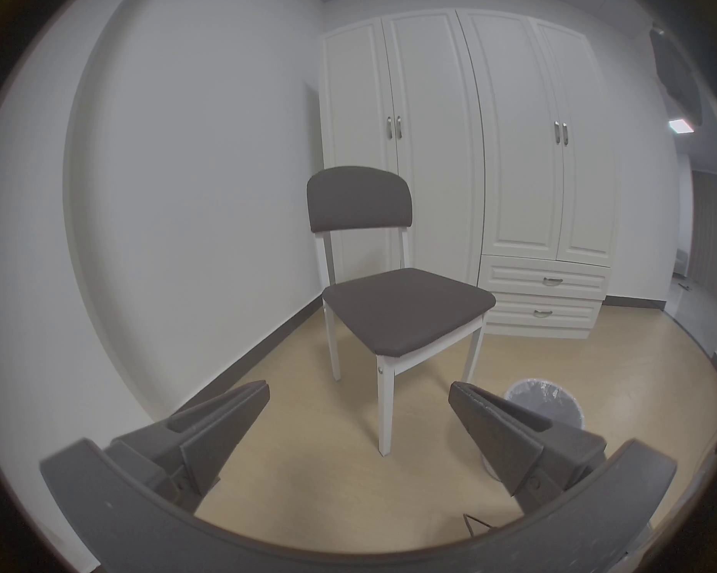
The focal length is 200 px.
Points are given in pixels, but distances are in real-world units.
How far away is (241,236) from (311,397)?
745 millimetres

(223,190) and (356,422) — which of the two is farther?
(223,190)

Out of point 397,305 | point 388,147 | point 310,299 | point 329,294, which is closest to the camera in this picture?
point 397,305

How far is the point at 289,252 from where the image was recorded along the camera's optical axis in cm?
110.6

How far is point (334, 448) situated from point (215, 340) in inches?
24.17

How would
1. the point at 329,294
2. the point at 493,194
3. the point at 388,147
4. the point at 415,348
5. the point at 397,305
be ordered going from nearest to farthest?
1. the point at 415,348
2. the point at 397,305
3. the point at 329,294
4. the point at 493,194
5. the point at 388,147

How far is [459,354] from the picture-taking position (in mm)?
879

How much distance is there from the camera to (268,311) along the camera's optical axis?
38.62 inches

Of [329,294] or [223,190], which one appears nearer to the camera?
[329,294]

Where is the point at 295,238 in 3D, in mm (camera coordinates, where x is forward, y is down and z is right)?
(1149, -291, -375)

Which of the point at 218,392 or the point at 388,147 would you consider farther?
the point at 388,147

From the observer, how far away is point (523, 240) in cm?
75.7

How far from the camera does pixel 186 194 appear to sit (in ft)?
1.746

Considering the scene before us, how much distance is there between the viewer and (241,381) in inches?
30.81

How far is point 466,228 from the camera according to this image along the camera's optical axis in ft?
2.772

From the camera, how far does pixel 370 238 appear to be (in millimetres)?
1030

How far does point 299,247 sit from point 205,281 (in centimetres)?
62.6

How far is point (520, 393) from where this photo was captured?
389 millimetres

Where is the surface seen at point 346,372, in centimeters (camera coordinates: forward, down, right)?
(84.2, 38.2, -5.3)

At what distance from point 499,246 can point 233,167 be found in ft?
4.084

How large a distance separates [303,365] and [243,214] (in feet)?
2.464

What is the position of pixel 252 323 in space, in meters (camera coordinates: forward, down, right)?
(0.888, 0.180, -0.511)

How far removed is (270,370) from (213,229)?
672mm
